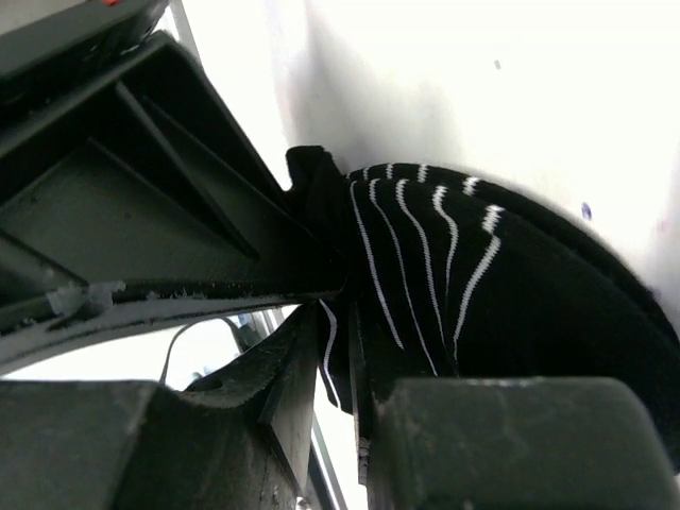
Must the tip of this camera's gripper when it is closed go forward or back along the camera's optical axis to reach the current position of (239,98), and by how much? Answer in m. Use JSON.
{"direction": "forward", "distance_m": 0.022}

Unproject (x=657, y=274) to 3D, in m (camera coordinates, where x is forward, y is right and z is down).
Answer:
(0.068, 0.051, 0.004)

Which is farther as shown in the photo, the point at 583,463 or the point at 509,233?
the point at 509,233

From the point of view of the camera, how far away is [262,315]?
0.284 meters

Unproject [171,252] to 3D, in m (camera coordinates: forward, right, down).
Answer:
(0.091, -0.039, 0.000)

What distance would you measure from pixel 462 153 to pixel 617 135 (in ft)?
0.103

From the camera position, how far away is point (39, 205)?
0.075 metres

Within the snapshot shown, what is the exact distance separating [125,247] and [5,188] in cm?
2.2

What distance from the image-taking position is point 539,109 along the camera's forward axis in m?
0.073

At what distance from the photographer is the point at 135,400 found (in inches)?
1.44

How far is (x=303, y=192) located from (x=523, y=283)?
0.220 ft

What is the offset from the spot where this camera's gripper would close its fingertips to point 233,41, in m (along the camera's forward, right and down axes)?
(0.006, -0.038, -0.097)

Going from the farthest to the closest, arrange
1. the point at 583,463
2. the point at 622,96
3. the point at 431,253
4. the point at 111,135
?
the point at 431,253
the point at 111,135
the point at 622,96
the point at 583,463

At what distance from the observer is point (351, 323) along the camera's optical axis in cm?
12.6

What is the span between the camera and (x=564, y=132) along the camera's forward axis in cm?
7.1

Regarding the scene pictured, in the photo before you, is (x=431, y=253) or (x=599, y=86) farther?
(x=431, y=253)

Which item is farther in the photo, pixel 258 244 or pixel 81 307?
pixel 258 244

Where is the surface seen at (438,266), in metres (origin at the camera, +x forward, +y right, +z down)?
(0.109, 0.023, 0.003)

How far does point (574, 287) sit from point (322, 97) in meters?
0.085

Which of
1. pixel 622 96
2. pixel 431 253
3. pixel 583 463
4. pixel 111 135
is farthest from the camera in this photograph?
pixel 431 253

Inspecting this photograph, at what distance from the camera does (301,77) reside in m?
0.128

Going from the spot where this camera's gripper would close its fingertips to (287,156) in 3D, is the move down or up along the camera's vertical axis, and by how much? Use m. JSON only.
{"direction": "up", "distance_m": 0.048}

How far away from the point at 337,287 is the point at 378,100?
0.055 meters

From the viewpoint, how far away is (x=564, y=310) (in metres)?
0.083

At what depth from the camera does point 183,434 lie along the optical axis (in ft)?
0.151

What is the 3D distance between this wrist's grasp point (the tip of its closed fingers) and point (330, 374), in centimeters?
2.5

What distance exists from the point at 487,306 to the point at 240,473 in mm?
65
